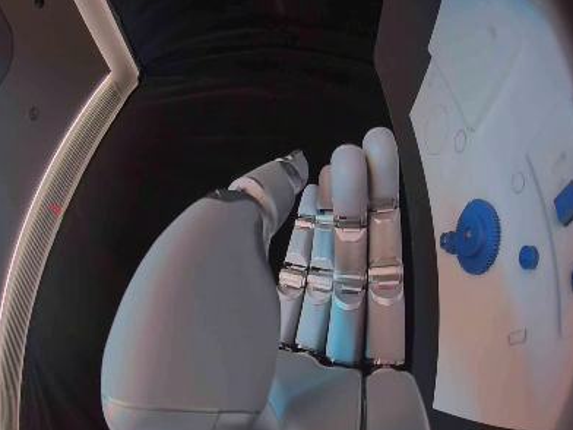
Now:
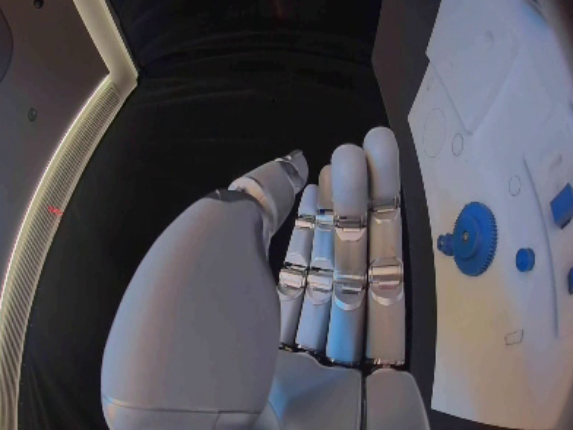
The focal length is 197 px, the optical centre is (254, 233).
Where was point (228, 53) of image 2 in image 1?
[229, 51]
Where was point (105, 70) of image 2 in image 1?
[107, 69]
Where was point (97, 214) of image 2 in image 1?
[98, 213]
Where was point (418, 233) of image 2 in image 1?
[421, 231]
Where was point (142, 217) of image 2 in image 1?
[143, 216]
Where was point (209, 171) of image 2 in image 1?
[210, 170]
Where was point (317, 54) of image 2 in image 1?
[319, 52]
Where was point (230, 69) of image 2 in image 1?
[231, 67]
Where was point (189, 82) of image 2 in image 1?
[190, 81]
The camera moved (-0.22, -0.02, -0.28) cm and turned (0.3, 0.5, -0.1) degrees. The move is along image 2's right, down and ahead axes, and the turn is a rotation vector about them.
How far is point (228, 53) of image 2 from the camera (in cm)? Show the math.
In image 1: (229, 51)
Lens distortion: too large to triangulate
Depth: about 110.1 cm
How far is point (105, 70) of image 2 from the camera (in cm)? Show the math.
In image 1: (107, 69)
Lens distortion: too large to triangulate
Depth: about 106.9 cm
